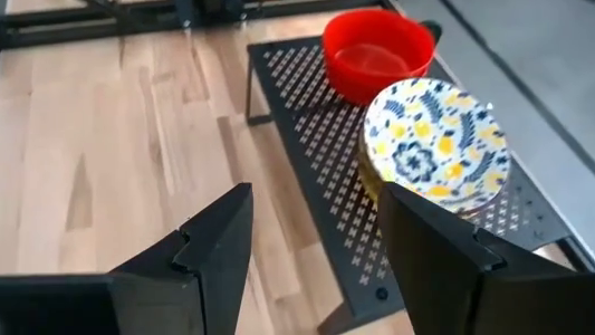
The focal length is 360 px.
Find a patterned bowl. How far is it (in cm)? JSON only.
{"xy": [433, 135], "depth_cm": 33.4}
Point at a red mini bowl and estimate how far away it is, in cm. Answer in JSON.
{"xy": [380, 45], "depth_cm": 44.3}
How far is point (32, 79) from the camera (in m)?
0.577
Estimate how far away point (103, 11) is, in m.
0.613
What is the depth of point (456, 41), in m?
2.333
